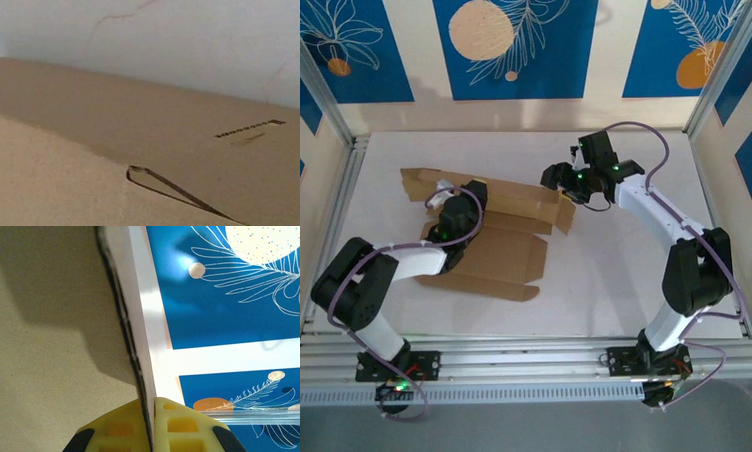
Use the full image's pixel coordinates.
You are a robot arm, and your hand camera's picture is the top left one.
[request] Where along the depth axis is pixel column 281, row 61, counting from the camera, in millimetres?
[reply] The depth is 255 millimetres.
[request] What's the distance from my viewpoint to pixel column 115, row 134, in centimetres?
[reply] It's roughly 15.6 centimetres from the lens.
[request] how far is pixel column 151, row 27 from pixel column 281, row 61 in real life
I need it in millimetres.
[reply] Just about 104 millimetres.
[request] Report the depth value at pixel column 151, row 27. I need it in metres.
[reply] It's 0.318 metres away.
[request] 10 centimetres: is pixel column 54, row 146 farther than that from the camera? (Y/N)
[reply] Y
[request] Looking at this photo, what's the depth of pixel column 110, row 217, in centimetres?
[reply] Depth: 12.7 centimetres.
